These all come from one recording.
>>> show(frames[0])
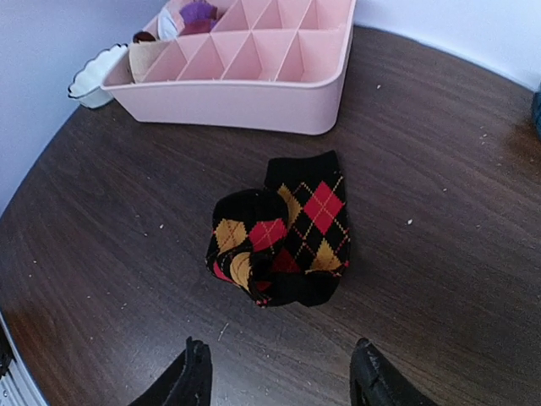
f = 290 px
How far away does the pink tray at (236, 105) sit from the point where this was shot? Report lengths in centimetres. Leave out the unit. 28.3
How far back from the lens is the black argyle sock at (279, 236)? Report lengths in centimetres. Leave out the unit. 24.3
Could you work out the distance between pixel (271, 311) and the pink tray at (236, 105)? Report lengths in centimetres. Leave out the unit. 20.2
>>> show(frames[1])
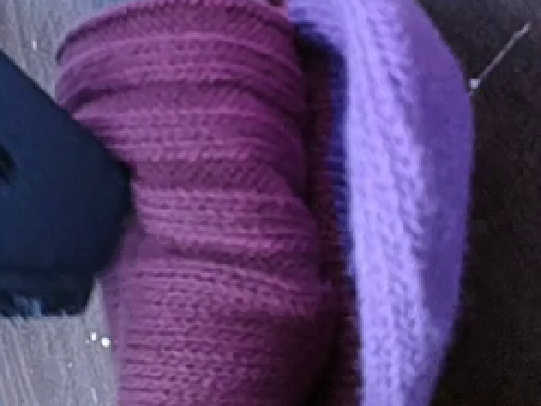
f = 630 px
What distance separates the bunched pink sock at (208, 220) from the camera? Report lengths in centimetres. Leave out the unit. 7.6
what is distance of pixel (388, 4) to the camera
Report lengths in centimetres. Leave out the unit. 6.6
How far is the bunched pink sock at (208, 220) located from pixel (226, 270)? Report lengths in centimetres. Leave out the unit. 0.7
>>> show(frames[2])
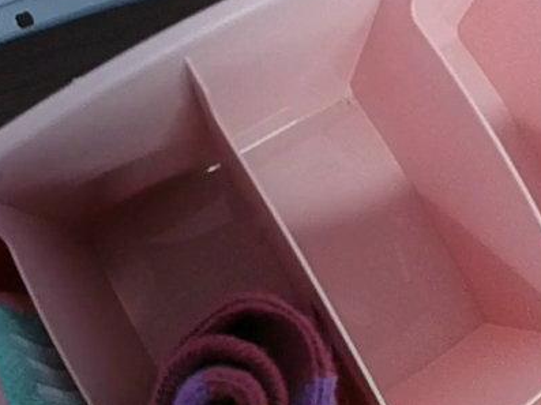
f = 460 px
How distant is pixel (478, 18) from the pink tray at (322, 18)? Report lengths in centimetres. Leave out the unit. 8.9
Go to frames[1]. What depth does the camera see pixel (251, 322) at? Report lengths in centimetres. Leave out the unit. 7.4
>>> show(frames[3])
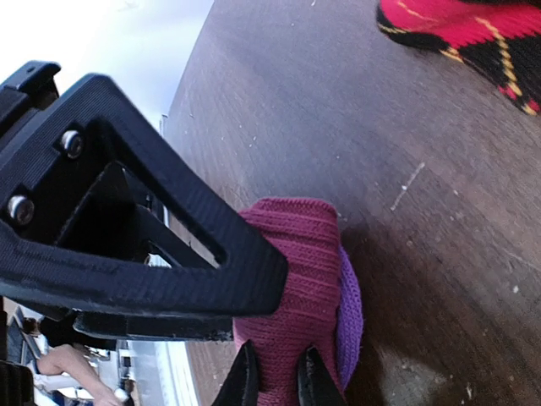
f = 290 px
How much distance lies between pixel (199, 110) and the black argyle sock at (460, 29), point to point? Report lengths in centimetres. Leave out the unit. 29.6
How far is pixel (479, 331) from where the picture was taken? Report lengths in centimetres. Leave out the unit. 5.6
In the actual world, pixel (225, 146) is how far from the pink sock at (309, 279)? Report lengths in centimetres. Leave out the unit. 16.1
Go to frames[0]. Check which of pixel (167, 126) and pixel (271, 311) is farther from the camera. pixel (167, 126)
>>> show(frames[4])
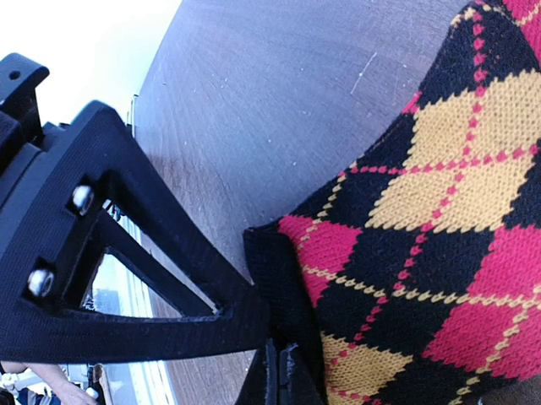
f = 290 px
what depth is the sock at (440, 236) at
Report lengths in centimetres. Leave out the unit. 6.0
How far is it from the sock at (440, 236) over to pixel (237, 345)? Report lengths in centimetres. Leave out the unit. 6.2
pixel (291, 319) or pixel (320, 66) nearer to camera pixel (291, 319)
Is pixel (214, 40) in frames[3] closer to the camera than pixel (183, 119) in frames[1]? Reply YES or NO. NO
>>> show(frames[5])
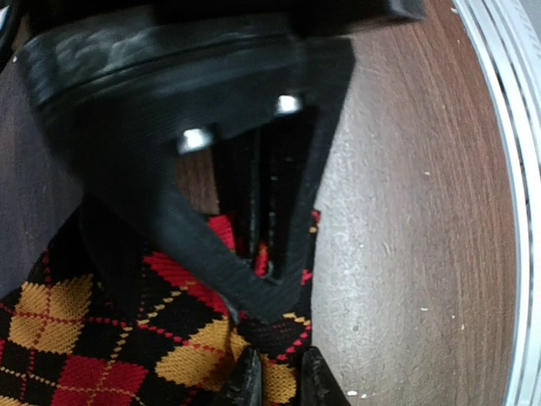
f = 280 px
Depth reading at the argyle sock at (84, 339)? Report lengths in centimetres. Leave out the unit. 8.3
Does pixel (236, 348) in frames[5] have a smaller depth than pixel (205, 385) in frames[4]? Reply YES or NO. YES
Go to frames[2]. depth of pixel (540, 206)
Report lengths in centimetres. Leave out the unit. 17.2
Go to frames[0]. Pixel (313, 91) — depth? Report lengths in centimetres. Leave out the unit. 23.6
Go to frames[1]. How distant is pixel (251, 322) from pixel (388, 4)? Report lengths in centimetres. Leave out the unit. 4.0
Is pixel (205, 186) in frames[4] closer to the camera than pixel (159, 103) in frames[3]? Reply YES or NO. YES
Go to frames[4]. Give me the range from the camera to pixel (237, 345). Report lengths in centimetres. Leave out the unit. 7.5
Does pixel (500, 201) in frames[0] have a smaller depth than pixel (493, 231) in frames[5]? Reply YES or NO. NO
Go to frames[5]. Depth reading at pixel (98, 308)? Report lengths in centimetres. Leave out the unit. 8.6
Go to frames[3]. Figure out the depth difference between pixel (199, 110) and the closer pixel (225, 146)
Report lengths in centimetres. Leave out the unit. 9.3
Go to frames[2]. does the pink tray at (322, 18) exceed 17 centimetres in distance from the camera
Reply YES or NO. NO
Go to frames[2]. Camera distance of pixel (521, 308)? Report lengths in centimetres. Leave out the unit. 13.2
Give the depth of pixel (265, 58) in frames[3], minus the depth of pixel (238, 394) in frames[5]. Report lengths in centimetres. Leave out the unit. 12.2
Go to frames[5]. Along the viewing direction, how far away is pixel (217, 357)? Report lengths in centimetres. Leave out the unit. 9.1
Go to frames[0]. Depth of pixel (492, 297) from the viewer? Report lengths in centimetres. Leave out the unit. 19.7
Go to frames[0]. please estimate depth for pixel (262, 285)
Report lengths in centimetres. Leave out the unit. 19.5
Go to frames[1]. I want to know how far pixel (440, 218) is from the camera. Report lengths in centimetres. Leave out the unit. 6.7
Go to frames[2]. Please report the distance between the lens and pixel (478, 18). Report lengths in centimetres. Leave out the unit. 16.1
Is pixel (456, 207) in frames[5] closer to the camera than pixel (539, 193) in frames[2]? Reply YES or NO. YES
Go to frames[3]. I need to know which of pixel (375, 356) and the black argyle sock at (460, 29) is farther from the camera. pixel (375, 356)
